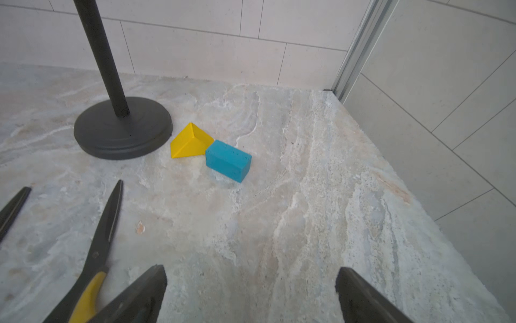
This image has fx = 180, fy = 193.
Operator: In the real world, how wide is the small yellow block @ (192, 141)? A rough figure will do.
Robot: 39 mm
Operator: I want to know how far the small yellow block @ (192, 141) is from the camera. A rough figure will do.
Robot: 227 mm
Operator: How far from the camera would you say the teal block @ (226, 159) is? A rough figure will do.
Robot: 212 mm
